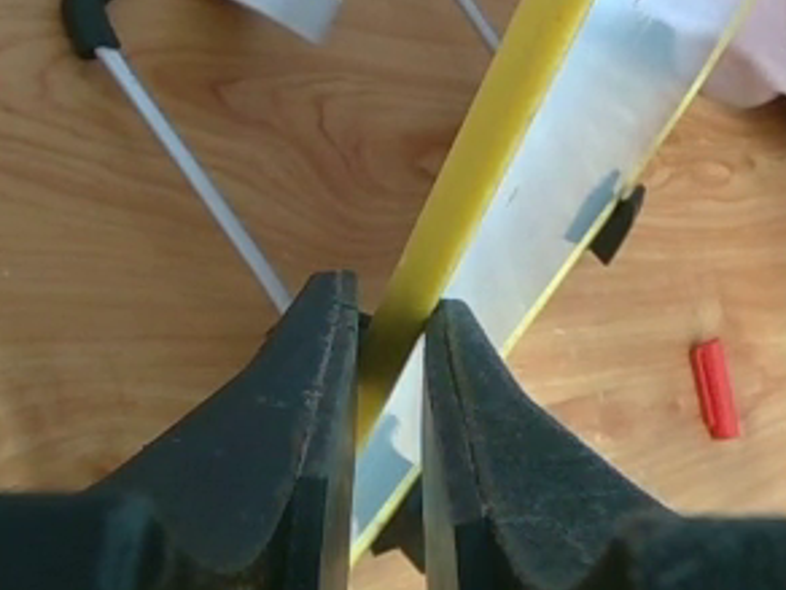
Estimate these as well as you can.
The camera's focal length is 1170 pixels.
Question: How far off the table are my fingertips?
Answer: 4.9 inches

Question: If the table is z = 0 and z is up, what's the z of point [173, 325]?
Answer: 0.0 inches

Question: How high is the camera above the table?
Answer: 8.7 inches

